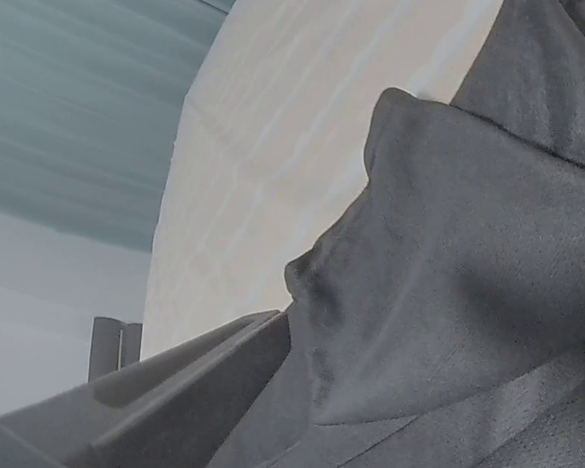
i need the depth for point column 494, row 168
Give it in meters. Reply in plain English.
From the lens, point column 494, row 168 is about 0.131 meters away.

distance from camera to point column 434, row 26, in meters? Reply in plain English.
The range from the camera to point column 434, row 26 is 0.184 meters.

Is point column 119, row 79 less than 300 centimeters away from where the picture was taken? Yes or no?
Yes

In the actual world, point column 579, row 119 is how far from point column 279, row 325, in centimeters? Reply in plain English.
The 3D distance between point column 579, row 119 and point column 279, row 325 comes to 11.1 centimeters.

